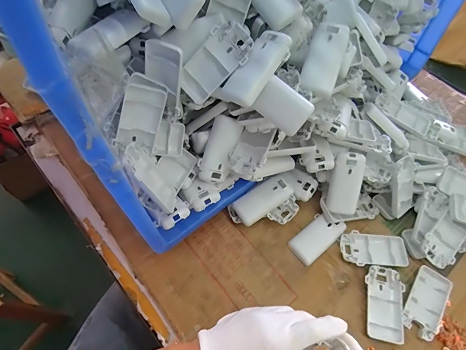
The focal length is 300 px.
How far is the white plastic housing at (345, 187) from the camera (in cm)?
46.2
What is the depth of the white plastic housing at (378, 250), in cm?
46.3
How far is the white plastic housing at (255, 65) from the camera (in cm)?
34.2
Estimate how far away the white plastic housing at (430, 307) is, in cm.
42.6
